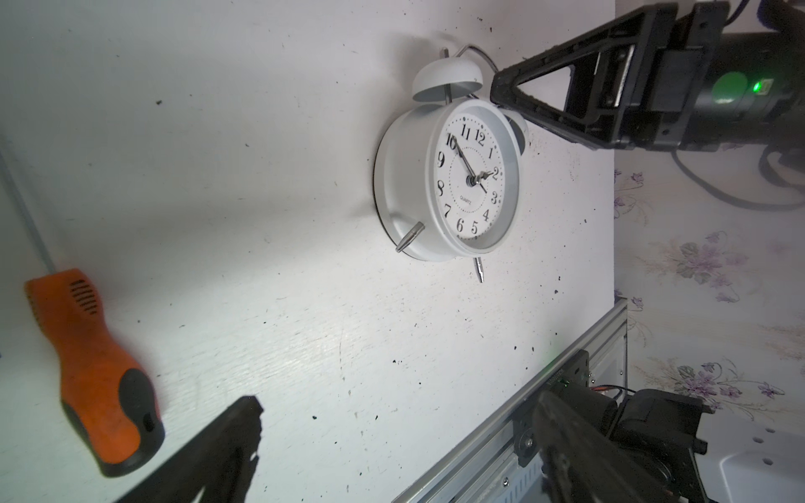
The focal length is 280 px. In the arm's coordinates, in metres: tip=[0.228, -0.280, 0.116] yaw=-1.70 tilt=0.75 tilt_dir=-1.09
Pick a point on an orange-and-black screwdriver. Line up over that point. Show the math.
Orange-and-black screwdriver: at (107, 390)
Spot straight below the gripper: (295, 324)
Gap right in the picture ≈ -0.082 m
Gap up in the picture ≈ -0.004 m
Picture right, in the arm's axes = (cos(yaw), sin(yaw)) = (cos(-1.70), sin(-1.70)) = (-0.129, -0.992)
Picture up, in the arm's axes = (-sin(yaw), cos(yaw)) = (0.992, -0.129)
Move = gap right × picture right + gap up × picture up = -0.082 × (-0.129, -0.992) + (-0.004) × (0.992, -0.129) = (0.007, 0.082) m
Goal = tip + move = (0.228, -0.280) + (0.007, 0.082) = (0.235, -0.198) m
Length of the move = √(0.007² + 0.082²) = 0.082 m
Lined up before moving (within 0.02 m)? 0.082 ≥ 0.02, so no
